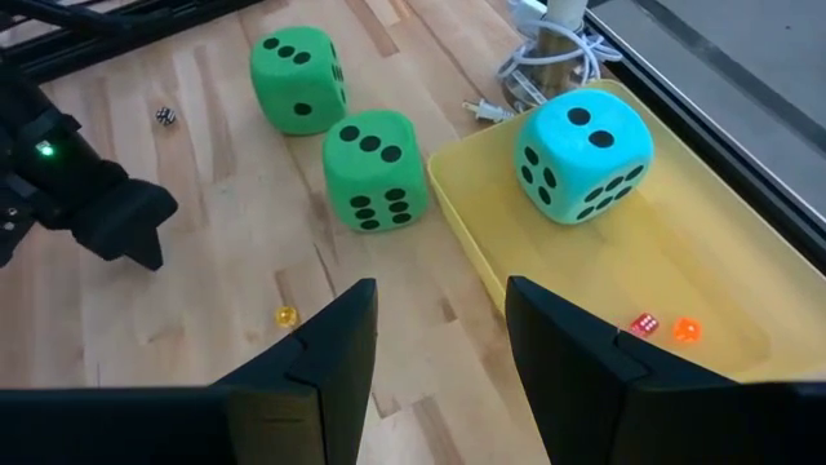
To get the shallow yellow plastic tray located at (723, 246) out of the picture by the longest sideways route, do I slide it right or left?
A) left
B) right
A
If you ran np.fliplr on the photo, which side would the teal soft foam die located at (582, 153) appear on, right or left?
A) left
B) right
A
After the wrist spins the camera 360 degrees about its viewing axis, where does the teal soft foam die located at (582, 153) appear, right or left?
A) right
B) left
A
